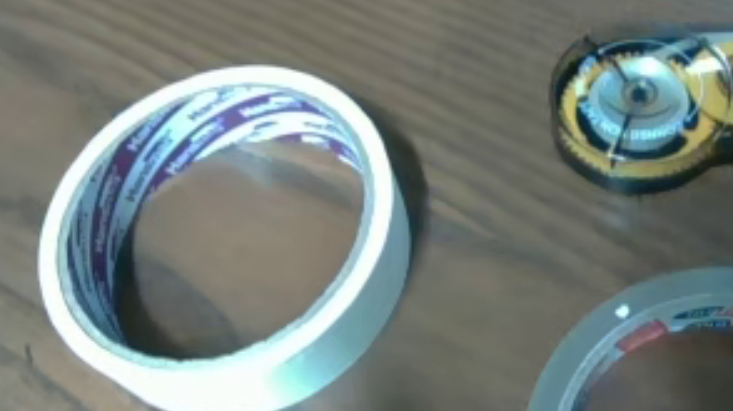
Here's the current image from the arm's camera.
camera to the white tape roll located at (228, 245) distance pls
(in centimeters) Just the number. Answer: 22.6
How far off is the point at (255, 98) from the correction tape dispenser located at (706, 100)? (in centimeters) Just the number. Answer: 12.1
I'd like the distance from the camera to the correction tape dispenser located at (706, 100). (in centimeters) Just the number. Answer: 20.2
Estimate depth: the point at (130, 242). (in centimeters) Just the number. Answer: 23.3
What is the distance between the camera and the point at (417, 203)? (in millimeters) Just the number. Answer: 220
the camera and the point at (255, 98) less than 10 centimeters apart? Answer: no
